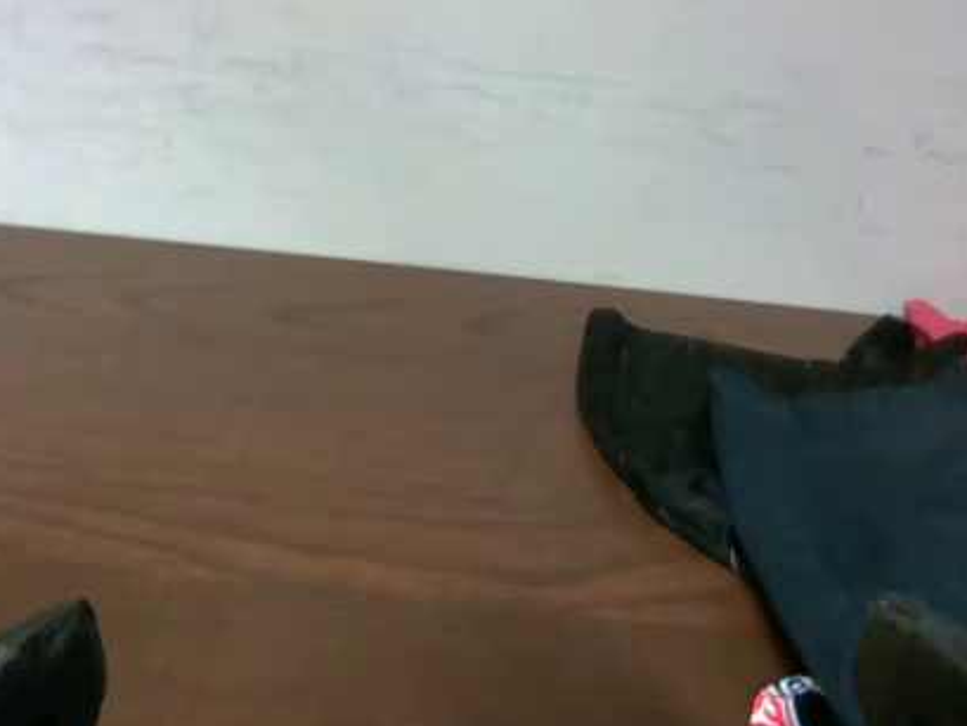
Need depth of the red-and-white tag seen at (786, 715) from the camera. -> The scene depth at the red-and-white tag seen at (786, 715) is 28.2cm.
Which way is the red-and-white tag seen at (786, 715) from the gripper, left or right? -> In this image, the red-and-white tag seen at (786, 715) sits on the gripper's right.
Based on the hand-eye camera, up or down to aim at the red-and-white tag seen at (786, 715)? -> In the wrist camera frame, the gripper points at the red-and-white tag seen at (786, 715) by going down.
